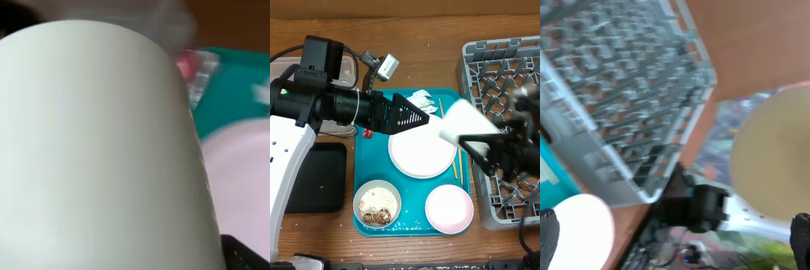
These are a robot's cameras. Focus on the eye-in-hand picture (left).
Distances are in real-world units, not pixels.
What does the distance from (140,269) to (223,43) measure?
52.0 cm

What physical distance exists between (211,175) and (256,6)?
0.828 ft

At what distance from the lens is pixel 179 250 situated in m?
0.073

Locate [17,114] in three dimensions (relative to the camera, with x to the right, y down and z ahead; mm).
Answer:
(-25, -4, 79)

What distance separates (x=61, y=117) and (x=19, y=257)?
0.029 meters

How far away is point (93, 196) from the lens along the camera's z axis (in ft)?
0.232

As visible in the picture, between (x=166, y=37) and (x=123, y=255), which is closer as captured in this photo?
(x=123, y=255)

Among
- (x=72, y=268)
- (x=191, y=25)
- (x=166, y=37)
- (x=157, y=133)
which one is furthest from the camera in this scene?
(x=191, y=25)

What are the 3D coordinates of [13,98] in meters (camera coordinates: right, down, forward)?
(-0.027, -0.008, 0.082)

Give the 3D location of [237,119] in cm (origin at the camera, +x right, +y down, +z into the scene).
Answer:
(12.2, -1.9, 48.7)

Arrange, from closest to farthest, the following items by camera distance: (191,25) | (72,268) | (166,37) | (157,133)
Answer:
(72,268) < (157,133) < (166,37) < (191,25)

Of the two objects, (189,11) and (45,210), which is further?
(189,11)

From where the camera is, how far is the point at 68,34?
0.294 ft

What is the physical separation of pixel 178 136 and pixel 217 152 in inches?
15.13

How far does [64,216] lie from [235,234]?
15.28 inches

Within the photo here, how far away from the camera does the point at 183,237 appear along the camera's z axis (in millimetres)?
76

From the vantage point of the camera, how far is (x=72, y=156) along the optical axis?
7.4cm

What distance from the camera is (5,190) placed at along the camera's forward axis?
7.2 centimetres

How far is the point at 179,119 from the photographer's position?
0.314 feet

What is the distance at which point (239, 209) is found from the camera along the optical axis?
43.7cm

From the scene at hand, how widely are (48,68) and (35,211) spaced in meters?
0.033

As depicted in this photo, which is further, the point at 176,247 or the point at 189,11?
the point at 189,11

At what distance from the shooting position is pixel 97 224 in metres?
0.068
